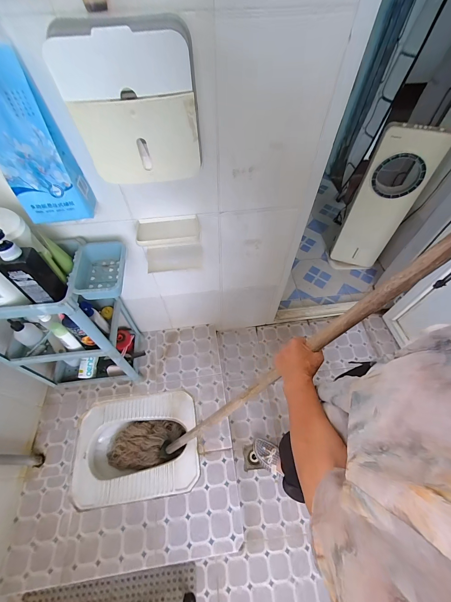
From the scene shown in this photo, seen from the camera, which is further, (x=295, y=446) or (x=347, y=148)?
(x=347, y=148)

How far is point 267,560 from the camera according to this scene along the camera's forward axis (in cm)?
93.5

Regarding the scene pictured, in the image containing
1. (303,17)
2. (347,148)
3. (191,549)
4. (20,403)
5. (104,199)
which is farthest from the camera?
(347,148)

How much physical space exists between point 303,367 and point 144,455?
0.875 m

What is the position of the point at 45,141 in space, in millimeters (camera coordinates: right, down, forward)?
(-358, -317, 509)

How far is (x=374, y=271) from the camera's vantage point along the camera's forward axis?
165.4 cm

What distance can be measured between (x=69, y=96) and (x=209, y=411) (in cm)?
106.6

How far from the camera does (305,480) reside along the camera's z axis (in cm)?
31.9

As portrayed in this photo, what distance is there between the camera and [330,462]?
32.0 cm

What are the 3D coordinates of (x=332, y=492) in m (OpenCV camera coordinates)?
(0.108, 0.193, 0.258)

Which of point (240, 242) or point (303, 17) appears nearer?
point (303, 17)

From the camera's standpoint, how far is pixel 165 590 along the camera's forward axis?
0.887 metres

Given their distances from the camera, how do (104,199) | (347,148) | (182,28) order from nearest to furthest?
(182,28) < (104,199) < (347,148)

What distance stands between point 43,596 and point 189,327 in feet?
3.569

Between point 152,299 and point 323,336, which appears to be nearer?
point 323,336

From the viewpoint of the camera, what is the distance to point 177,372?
121.2cm

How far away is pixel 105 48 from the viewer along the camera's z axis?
0.354 metres

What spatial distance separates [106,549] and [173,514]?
0.239 metres

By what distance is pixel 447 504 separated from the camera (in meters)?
0.125

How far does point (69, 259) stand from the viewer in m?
0.712

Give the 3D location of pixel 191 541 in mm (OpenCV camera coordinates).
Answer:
(-118, 825, 877)

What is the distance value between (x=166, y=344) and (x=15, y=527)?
0.838 meters

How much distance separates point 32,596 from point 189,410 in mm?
787
